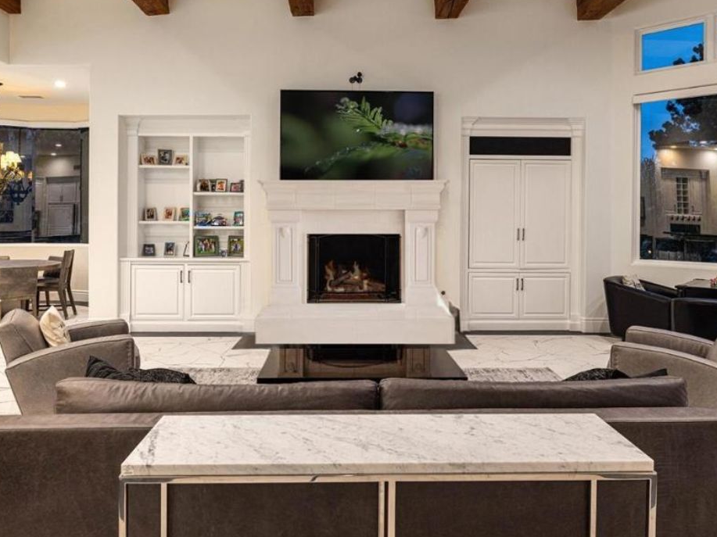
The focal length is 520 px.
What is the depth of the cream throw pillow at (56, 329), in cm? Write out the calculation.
Edge pixels: (49, 307), (61, 346)
Actual span ~ 23.8 cm
Apparent span = sqrt((61 - 49)**2 + (346 - 307)**2) = 41 px
Distance from the camera = focal length * actual span / apparent span = 520 * 23.8 / 41 = 301.9 cm
